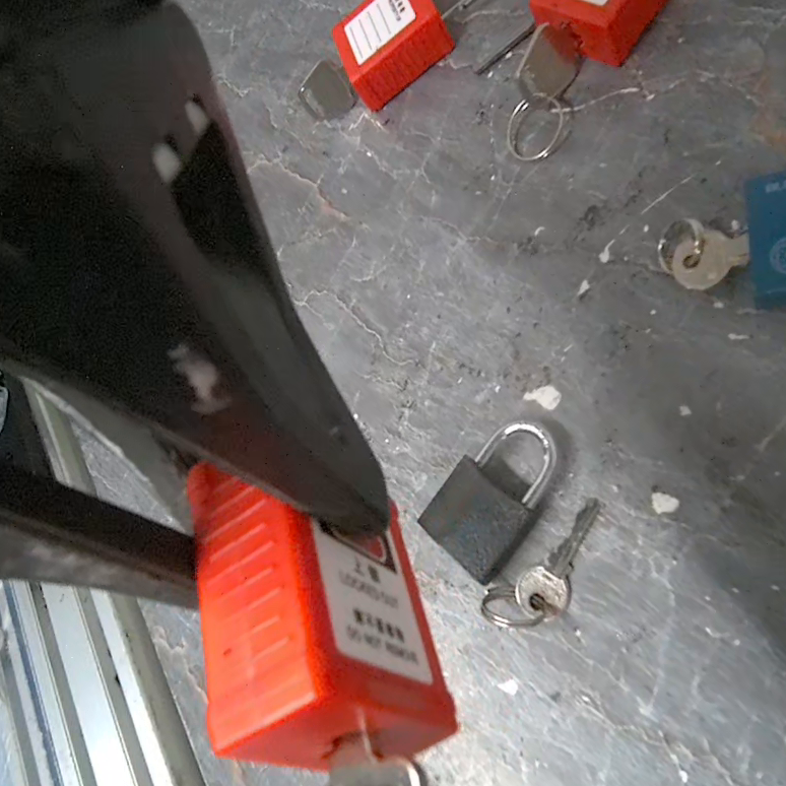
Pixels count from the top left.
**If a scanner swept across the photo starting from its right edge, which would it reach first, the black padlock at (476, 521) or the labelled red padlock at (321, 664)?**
the black padlock

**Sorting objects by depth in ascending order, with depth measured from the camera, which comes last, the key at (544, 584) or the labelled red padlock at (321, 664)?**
the key

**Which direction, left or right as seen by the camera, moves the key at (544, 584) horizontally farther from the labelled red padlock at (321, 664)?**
right

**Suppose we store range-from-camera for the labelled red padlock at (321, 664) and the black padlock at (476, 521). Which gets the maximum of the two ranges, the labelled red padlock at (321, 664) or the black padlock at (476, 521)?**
the black padlock

